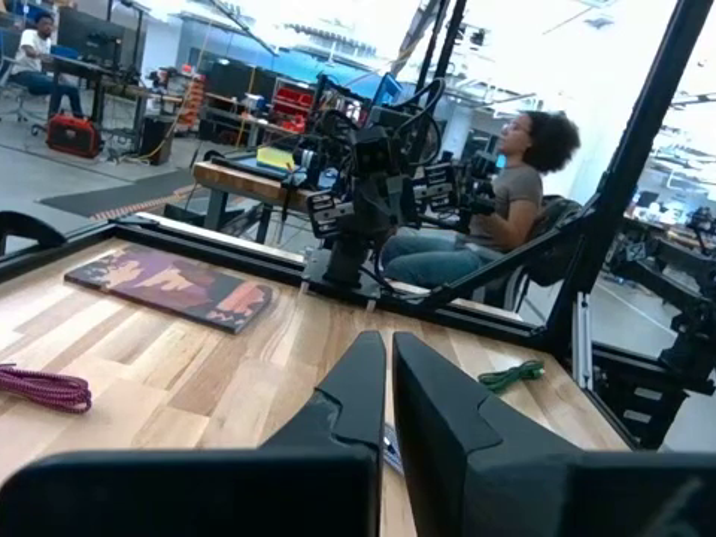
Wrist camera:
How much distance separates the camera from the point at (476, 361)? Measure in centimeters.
67.3 centimeters

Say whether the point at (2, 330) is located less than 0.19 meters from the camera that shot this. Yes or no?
no

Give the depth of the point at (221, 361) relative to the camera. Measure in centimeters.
49.1 centimeters

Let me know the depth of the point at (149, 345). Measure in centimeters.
48.2 centimeters

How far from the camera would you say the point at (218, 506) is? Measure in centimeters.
3.6 centimeters

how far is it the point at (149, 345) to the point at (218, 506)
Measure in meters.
0.491 meters

